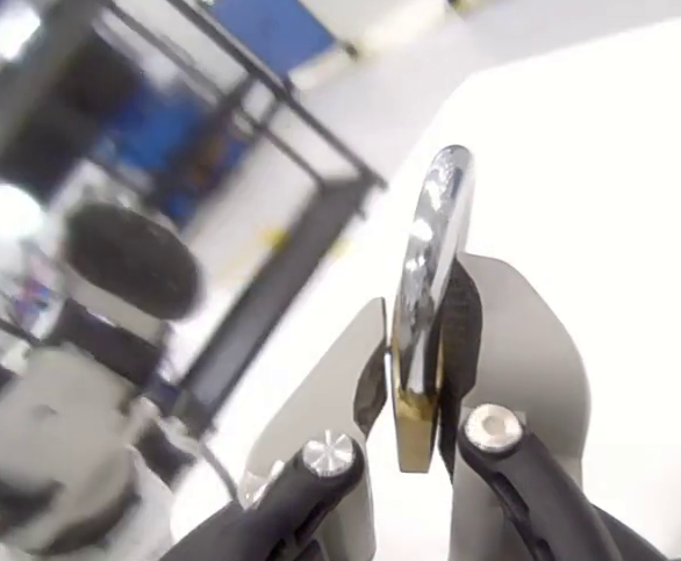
Distance from camera: which is greater, the spot at pixel <654, 343> or the spot at pixel <415, 107>?
[1] the spot at pixel <654, 343>
[2] the spot at pixel <415, 107>
[2]
I'm trying to figure out if the spot at pixel <502, 79> or the spot at pixel <608, 489> is closer to the camera. Which?
[1] the spot at pixel <608, 489>
[2] the spot at pixel <502, 79>
[1]
depth of the spot at pixel <583, 167>
[1] 4.1 inches
[2] 14.8 inches
[3] 2.2 inches
[4] 7.8 inches
[2]
Can you estimate how far the spot at pixel <415, 107> is from the spot at pixel <583, 167>?
[1] 195.7 inches
[2] 817.2 inches
[3] 399.9 inches
[4] 95.7 inches
[4]
Which one is more distant from the lens: the spot at pixel <597, 187> or the spot at pixel <367, 261>?
[1] the spot at pixel <367, 261>
[2] the spot at pixel <597, 187>
[1]
What's the straight distance from the spot at pixel <502, 79> over to the spot at pixel <608, 489>?
[1] 17.8 inches
[2] 10.1 inches
[1]
